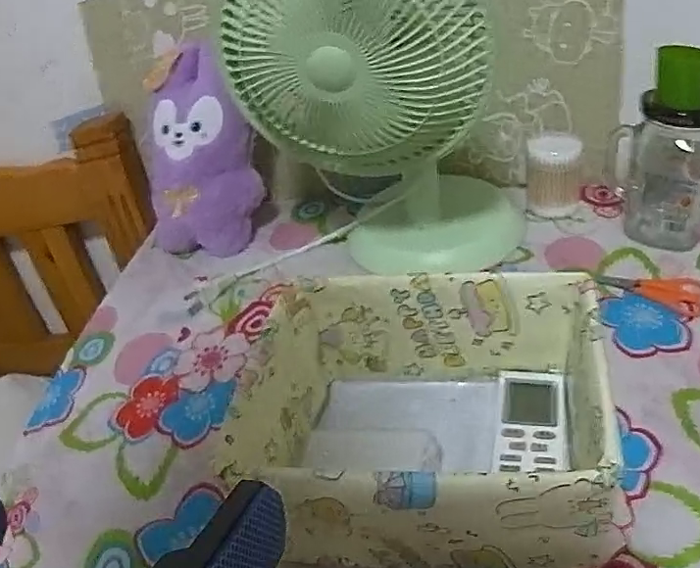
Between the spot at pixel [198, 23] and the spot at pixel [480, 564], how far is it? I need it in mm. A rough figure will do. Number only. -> 583
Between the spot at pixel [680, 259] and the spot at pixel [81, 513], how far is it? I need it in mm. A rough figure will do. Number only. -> 546
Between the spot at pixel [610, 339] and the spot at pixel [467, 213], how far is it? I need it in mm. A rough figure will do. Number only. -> 195
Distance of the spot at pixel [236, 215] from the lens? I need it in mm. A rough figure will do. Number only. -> 613
